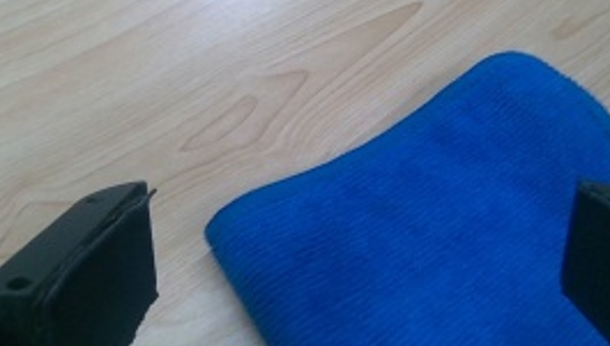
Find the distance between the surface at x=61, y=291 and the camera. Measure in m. 0.065 meters
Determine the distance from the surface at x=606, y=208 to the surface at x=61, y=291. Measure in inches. 3.4 inches
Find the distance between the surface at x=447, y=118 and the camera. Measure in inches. 7.3 inches
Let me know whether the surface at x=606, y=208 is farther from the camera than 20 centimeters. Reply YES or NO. NO
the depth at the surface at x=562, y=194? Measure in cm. 17.3 centimeters
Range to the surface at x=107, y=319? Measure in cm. 7.8 centimeters
